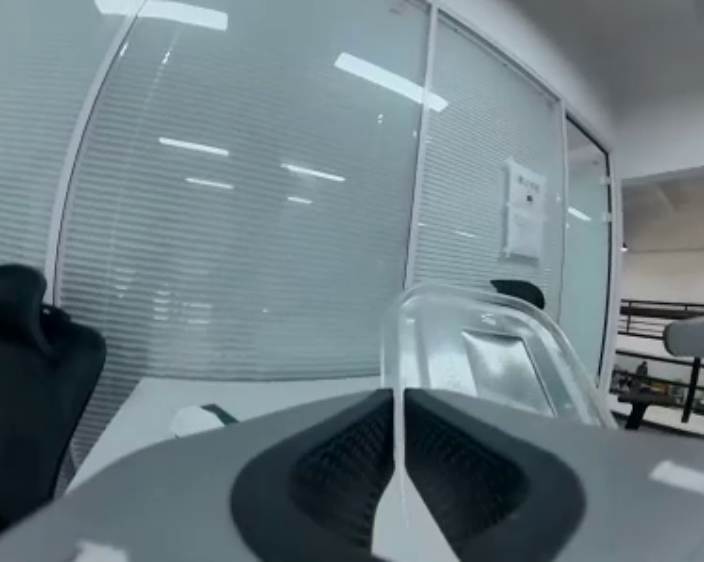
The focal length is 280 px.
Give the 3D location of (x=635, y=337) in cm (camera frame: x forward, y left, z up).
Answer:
(184.7, -257.9, -60.7)

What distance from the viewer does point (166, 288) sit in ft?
2.402

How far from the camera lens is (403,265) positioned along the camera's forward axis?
3.246 feet

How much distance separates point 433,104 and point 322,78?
47.2 centimetres

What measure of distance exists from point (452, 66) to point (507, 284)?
1.030 m

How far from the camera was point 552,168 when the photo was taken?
1.337 meters

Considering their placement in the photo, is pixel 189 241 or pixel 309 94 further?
pixel 309 94

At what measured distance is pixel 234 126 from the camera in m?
0.754

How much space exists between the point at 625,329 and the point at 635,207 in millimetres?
3401

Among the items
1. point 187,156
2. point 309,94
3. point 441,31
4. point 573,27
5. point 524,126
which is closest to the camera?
point 187,156

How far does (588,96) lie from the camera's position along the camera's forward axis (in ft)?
5.072

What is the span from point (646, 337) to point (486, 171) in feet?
7.577

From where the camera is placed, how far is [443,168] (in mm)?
1030

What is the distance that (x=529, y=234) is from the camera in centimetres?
124.9

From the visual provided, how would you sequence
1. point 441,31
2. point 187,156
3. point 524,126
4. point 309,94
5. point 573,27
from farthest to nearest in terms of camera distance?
point 573,27
point 524,126
point 441,31
point 309,94
point 187,156

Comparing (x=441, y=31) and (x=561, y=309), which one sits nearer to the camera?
(x=441, y=31)

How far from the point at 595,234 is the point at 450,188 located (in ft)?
5.161

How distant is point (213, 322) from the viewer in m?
0.784

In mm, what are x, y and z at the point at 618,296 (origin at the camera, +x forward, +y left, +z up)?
(1776, -2226, -184)

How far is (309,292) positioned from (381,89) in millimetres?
776

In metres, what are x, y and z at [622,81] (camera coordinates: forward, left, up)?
(1.656, -2.681, 2.019)

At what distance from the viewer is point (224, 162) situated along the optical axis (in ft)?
2.487
